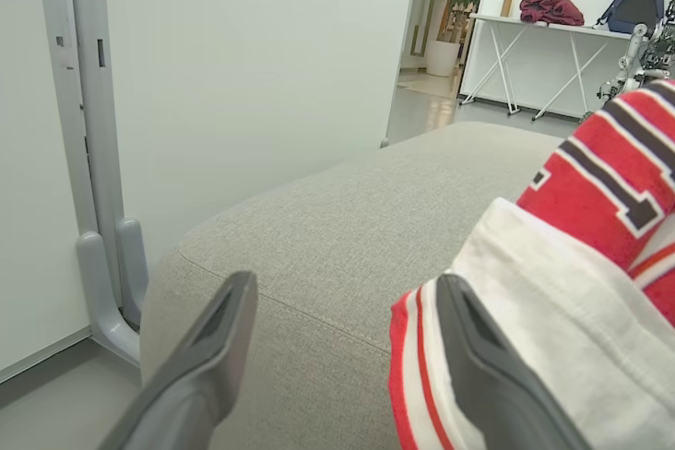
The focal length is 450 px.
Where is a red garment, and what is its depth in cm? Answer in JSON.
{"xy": [550, 8], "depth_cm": 334.3}
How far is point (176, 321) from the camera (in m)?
0.452
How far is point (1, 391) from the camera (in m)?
0.666
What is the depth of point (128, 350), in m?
0.682
